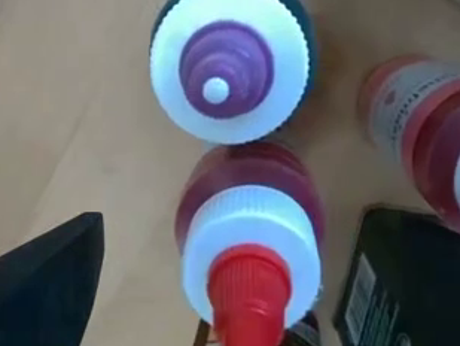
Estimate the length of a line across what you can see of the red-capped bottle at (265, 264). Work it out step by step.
True size ≈ 2.6 cm
Endpoints: (183, 264), (319, 264)
Size in pixels = 319 − 183 = 136 px
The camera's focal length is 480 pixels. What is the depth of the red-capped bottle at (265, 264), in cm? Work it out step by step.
Distance from the camera = focal length × true size / size in pixels = 480 × 2.6 / 136 = 9.2 cm
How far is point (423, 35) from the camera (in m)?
0.170
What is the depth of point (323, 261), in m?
0.196
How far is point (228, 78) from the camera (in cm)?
7.7
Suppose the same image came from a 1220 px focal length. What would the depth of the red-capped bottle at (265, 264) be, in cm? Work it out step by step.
Distance from the camera = focal length × true size / size in pixels = 1220 × 2.6 / 136 = 23.3 cm
